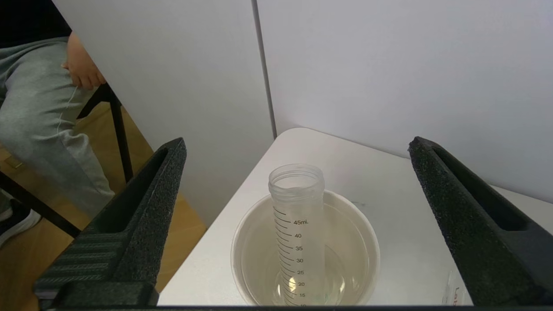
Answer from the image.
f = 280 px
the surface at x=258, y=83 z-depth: 14.0 inches
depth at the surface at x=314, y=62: 11.5 inches
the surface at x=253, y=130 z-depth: 17.7 inches
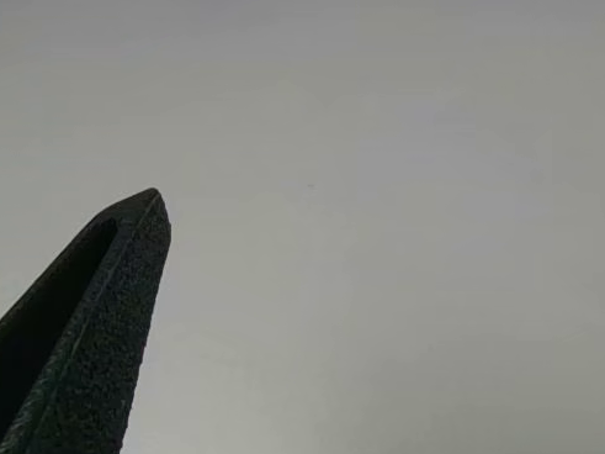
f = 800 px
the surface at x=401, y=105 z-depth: 13.9 inches
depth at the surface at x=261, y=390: 10.1 inches
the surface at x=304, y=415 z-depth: 9.7 inches
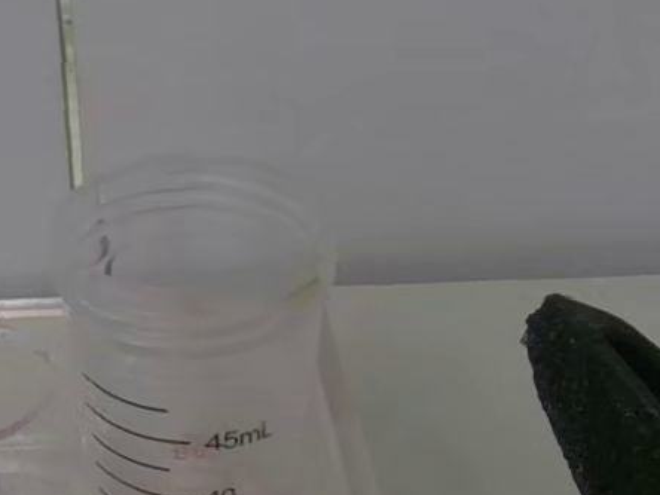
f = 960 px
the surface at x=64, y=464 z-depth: 9.2 inches
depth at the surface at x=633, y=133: 12.6 inches
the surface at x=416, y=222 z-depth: 12.6 inches
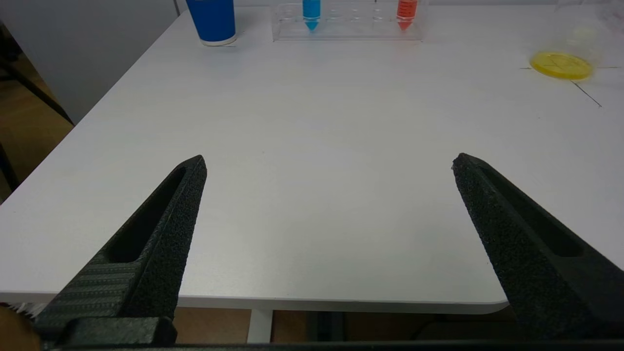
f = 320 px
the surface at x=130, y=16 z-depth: 27.5 inches
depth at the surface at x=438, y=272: 8.8 inches
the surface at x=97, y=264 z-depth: 2.9 inches
